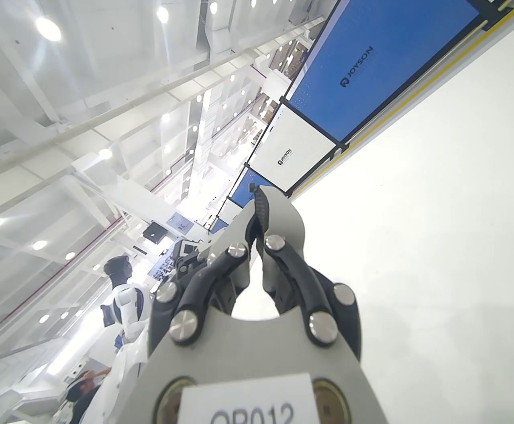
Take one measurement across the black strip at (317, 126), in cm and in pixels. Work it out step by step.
True size ≈ 98.4 cm
Opposite edges: (280, 98), (343, 146)
Apparent size = √((343 − 280)² + (146 − 98)²) = 79 px
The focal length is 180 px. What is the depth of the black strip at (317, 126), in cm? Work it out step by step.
Distance from the camera = focal length × true size / apparent size = 180 × 98.4 / 79 = 224.2 cm
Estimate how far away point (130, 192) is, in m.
4.602
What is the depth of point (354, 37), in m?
1.634
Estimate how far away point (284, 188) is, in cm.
323.8
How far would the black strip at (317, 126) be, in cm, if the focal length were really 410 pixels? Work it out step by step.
Distance from the camera = focal length × true size / apparent size = 410 × 98.4 / 79 = 510.7 cm
